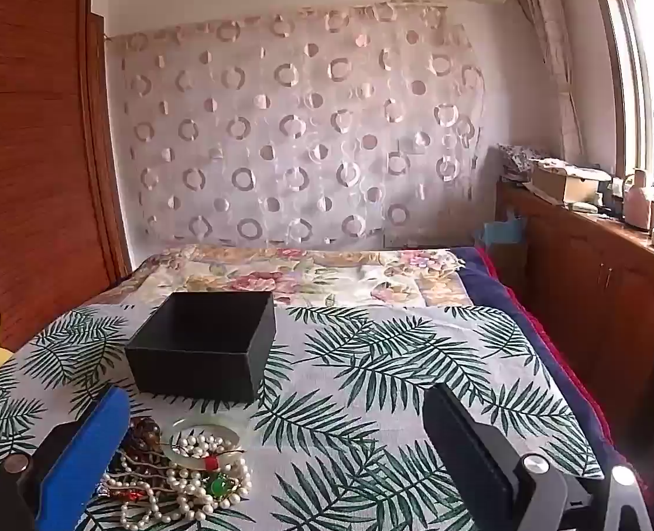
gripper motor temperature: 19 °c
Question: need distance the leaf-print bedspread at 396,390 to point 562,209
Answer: ~157 cm

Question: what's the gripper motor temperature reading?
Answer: 19 °c

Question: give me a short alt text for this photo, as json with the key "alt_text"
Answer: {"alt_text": "an open black box and a pile of beaded jewelry on a bed, seen between two gripper fingers"}

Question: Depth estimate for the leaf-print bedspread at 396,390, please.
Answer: ~33 cm

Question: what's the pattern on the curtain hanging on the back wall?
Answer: it has rows of rings and dots on a pale, sheer fabric.

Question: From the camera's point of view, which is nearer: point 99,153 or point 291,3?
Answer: point 99,153

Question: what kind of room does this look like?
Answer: it looks like a bedroom with a window on the right.

